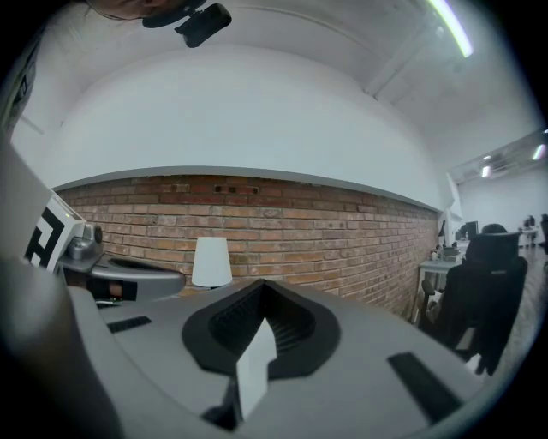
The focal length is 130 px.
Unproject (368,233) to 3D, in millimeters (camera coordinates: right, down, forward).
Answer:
(697, 100, 771)

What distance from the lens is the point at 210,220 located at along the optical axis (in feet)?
1.954

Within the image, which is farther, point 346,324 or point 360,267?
point 360,267

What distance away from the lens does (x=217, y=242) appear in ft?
1.463

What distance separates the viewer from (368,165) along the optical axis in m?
0.678

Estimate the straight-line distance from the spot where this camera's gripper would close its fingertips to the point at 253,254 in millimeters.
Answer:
526

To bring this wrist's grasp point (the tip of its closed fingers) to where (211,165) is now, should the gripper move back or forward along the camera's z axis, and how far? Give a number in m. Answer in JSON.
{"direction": "forward", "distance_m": 0.386}

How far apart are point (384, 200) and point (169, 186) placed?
150.1cm

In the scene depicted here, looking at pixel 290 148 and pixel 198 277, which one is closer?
pixel 198 277

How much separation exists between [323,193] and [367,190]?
0.332 meters

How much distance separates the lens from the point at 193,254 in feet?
1.833

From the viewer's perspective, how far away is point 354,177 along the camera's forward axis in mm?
633

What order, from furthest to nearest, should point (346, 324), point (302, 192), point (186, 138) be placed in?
point (302, 192), point (186, 138), point (346, 324)

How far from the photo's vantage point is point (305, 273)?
650 millimetres

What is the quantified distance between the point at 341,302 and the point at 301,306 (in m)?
0.026

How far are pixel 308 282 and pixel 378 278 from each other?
24.27 inches

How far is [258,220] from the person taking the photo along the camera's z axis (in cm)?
63.9

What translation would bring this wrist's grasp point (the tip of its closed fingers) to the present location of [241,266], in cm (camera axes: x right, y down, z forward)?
(-12.7, 17.2, 49.0)

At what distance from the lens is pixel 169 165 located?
0.455m

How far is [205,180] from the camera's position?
0.614m

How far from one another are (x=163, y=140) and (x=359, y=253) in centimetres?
127.9

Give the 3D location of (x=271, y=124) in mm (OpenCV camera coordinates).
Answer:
(16, -485, 578)

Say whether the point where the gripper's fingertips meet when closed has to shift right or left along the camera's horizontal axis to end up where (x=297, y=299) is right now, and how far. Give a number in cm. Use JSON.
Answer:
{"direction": "right", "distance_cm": 2.6}

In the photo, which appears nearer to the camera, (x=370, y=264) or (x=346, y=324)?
(x=346, y=324)

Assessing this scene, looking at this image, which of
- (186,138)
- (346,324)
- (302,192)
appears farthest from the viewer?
(302,192)

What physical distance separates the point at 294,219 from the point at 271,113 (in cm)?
59.7

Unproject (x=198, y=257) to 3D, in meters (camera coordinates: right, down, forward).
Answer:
(-0.253, 0.137, 0.422)
